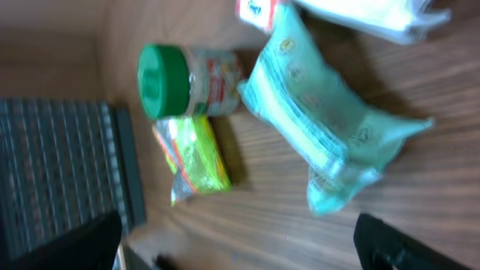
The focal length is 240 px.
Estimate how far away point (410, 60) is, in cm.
12.7
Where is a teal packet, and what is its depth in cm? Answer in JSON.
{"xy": [347, 137], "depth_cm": 12.3}
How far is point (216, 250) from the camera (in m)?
0.336
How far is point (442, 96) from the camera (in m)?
0.118
